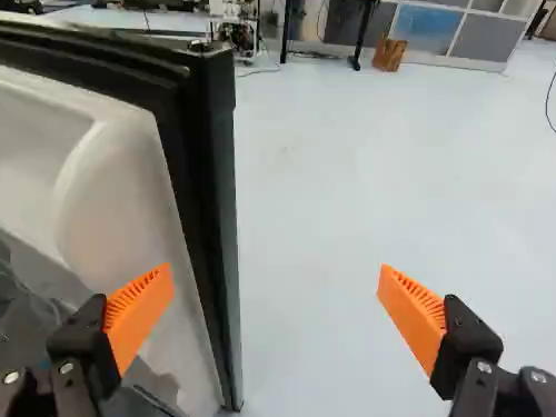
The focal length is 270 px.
- the point at [464, 125] z distance from camera: 2207 millimeters
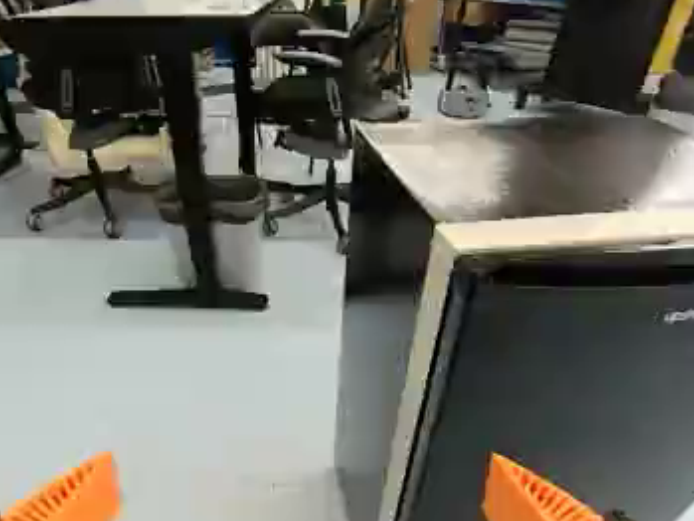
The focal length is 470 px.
- the point at [293, 502] z distance from camera: 1024 millimeters
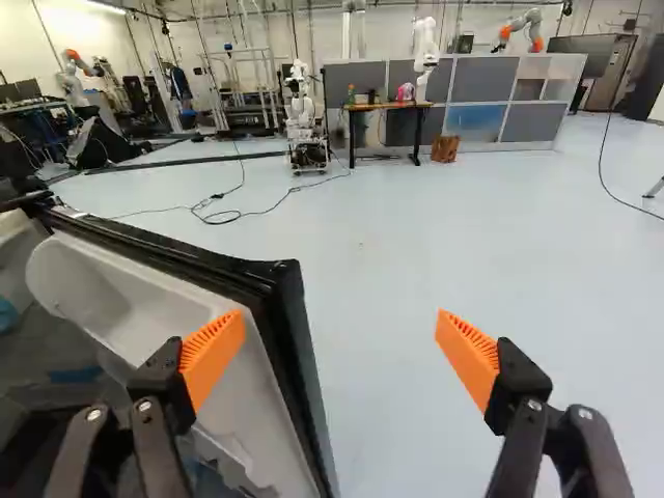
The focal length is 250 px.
- the door at [282, 343] z distance from camera: 190 millimeters
